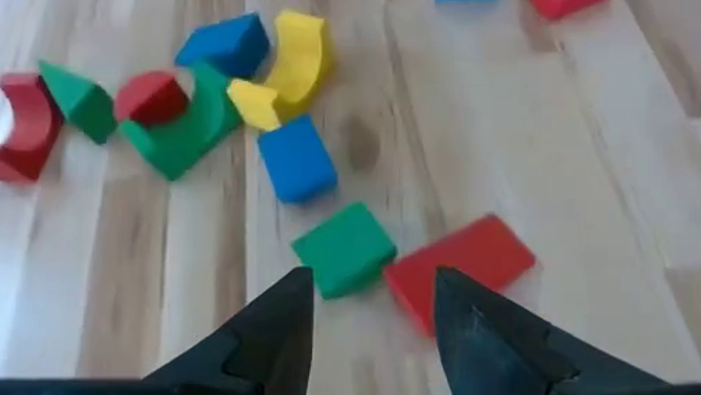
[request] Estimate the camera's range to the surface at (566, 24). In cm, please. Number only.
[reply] 25.5
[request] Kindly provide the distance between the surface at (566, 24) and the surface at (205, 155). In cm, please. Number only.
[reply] 21.1
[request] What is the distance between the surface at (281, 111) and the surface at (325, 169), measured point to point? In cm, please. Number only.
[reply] 4.7
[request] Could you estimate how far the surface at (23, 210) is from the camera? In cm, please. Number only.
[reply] 26.1
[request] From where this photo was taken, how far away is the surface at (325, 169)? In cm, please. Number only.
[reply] 21.5
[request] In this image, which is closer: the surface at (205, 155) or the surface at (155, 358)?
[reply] surface at (155, 358)
